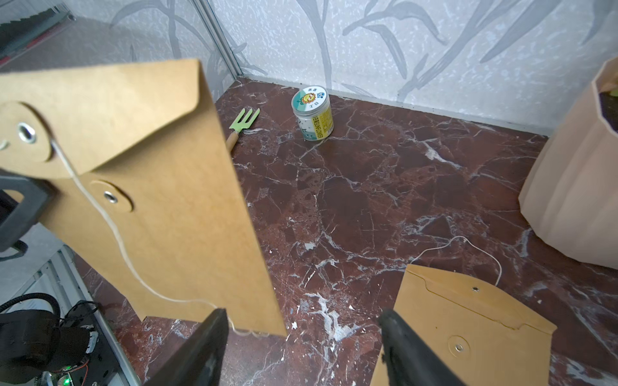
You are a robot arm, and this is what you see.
| width (the small labelled jar) | 76 millimetres |
| viewer distance to the small labelled jar | 474 millimetres |
